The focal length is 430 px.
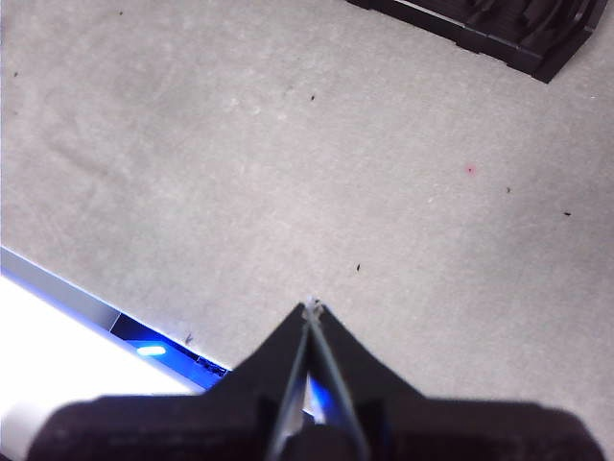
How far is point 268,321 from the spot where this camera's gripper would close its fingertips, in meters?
0.256

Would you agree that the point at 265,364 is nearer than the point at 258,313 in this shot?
Yes

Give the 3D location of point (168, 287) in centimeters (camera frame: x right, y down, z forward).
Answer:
(-13.2, 5.3, 39.1)

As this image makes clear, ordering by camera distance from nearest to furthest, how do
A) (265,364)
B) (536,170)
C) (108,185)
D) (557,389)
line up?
(265,364) → (557,389) → (536,170) → (108,185)

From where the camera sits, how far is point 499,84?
1.309 feet

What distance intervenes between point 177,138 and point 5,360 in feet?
0.831

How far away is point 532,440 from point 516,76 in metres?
0.414

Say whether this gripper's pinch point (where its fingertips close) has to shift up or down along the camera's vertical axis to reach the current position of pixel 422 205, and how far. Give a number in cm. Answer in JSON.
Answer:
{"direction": "up", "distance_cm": 4.7}

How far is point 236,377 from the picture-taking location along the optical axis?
0.279 ft

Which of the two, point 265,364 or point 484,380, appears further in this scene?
point 484,380

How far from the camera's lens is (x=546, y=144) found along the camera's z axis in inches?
15.24

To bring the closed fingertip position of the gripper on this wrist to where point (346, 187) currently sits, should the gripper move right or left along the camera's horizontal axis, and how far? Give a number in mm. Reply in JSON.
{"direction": "right", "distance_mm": 29}

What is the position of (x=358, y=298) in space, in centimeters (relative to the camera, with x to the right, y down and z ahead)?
(3.8, 6.1, 37.8)

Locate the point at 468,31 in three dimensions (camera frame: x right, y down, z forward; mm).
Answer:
(138, -177, 389)

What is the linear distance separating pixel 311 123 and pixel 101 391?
305 mm

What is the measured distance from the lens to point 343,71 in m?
0.412

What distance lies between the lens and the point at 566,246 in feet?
1.222

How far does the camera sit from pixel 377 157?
39.6cm

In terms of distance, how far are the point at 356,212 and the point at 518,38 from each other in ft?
0.689

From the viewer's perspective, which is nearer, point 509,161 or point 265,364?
point 265,364

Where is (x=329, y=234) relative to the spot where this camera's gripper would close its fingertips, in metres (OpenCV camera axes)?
(0.014, -0.021, 0.255)

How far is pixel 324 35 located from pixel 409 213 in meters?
0.192

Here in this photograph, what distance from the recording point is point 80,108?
0.422 meters

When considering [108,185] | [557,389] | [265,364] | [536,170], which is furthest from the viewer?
[108,185]

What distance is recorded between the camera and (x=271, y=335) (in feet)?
0.345

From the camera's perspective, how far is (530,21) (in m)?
0.388

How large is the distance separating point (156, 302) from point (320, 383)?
1.047ft
